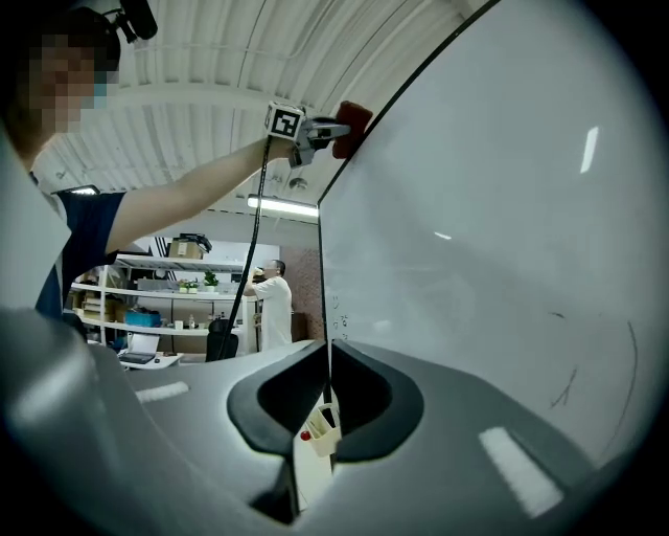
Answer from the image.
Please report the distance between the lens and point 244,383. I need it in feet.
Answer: Roughly 0.2 feet
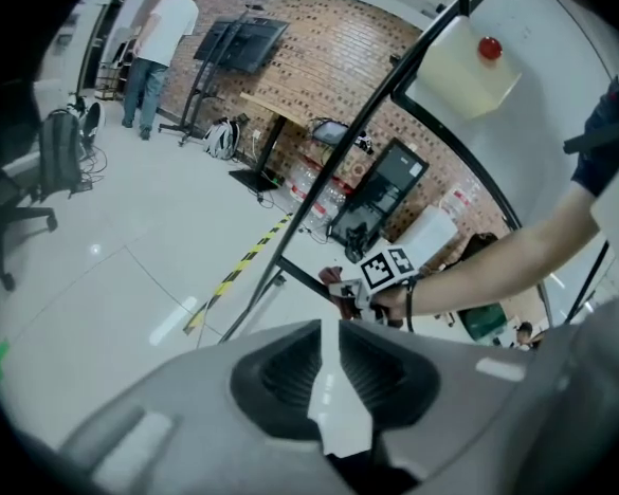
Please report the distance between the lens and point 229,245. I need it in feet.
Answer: Roughly 2.8 feet
